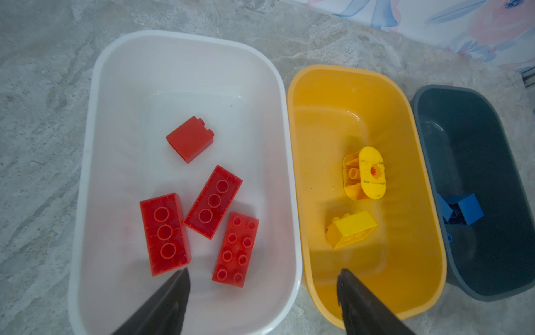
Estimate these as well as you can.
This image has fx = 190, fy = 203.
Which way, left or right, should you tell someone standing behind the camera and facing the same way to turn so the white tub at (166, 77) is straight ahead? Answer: Left.
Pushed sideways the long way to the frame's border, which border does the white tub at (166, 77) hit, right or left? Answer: Right.
